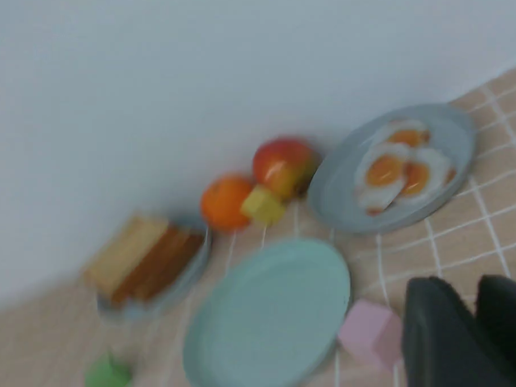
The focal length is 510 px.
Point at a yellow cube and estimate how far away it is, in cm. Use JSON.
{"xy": [263, 207], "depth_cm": 60.5}
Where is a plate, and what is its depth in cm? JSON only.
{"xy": [336, 210], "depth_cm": 53.9}
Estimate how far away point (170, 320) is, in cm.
55.0
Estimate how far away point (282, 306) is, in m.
0.482
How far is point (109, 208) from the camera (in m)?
0.800
